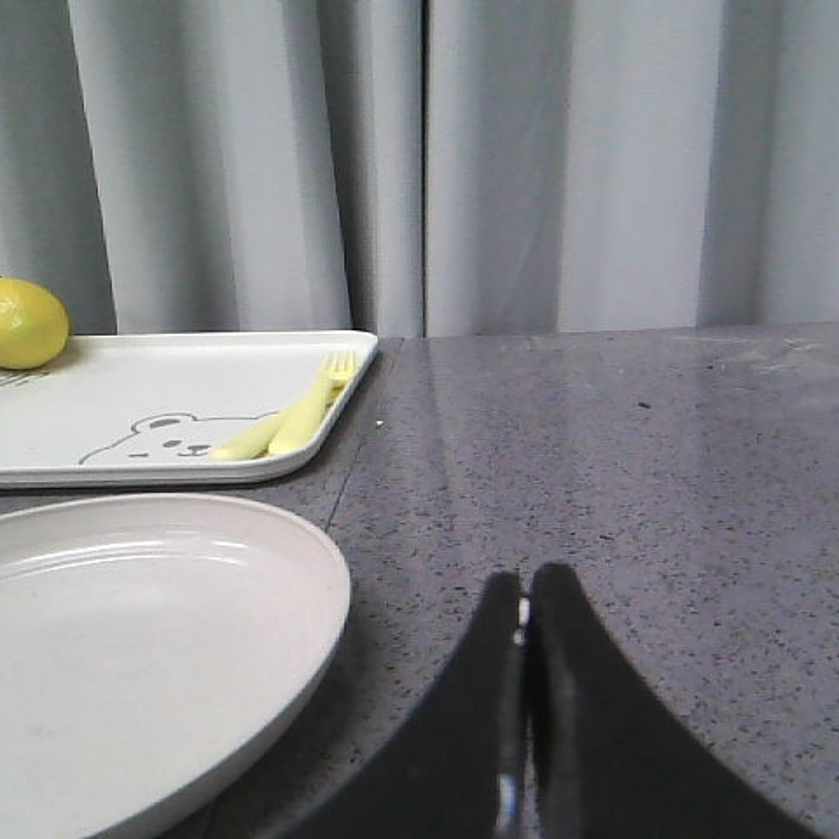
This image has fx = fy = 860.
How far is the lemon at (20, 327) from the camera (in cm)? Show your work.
Real span: about 6.2 cm
Edge pixels: (20, 280), (20, 367)
Span in the image = 367 - 280 = 87 px
Distance = focal length * real span / span in the image = 860 * 6.2 / 87 = 61.3 cm
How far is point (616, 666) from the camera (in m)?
0.086
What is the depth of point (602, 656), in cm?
8.8
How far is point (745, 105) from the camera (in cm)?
68.4
